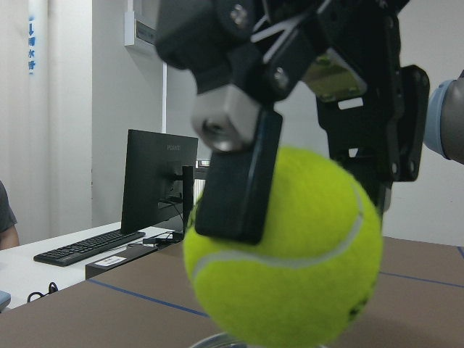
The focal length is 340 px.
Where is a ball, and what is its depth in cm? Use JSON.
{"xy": [291, 290], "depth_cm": 9.0}
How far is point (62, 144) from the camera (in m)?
2.268
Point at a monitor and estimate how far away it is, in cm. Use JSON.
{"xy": [160, 159], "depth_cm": 114.0}
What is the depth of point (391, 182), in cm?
15.0
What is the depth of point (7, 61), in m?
2.279
